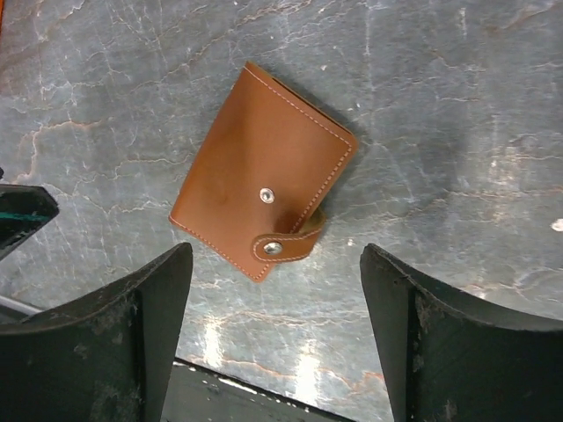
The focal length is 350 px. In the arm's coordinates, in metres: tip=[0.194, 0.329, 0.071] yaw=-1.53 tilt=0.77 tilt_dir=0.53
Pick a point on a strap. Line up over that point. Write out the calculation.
Strap: pixel (297, 243)
Where the gripper would land: (307, 228)
Offset right in the image ≈ -0.004 m
Offset up in the image ≈ -0.008 m
Image right, in the arm's axes = (cos(yaw), sin(yaw)) = (cos(-1.53), sin(-1.53)) = (0.041, -0.999)
Image up, in the arm's axes = (-sin(yaw), cos(yaw)) = (0.999, 0.041)
Move = offset right * image right + offset up * image up = -0.004 * (0.041, -0.999) + (-0.008) * (0.999, 0.041) = (-0.008, 0.004) m
Target = tip + move = (0.194, 0.329) + (-0.008, 0.004) = (0.186, 0.333) m
Distance to move = sqrt((-0.008)^2 + 0.004^2) = 0.009 m
Lined up before moving (within 0.02 m)? 0.009 < 0.02, so yes
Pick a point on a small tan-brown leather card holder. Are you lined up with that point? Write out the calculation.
Small tan-brown leather card holder: pixel (273, 154)
Where the gripper would land: (307, 228)
Offset right in the image ≈ -0.018 m
Offset up in the image ≈ 0.040 m
Image right, in the arm's axes = (cos(yaw), sin(yaw)) = (cos(-1.53), sin(-1.53)) = (0.041, -0.999)
Image up, in the arm's axes = (-sin(yaw), cos(yaw)) = (0.999, 0.041)
Move = offset right * image right + offset up * image up = -0.018 * (0.041, -0.999) + 0.040 * (0.999, 0.041) = (0.039, 0.020) m
Target = tip + move = (0.194, 0.329) + (0.039, 0.020) = (0.233, 0.349) m
Distance to move = sqrt(0.039^2 + 0.020^2) = 0.044 m
Lined up (within 0.02 m)? 0.044 >= 0.02, so no
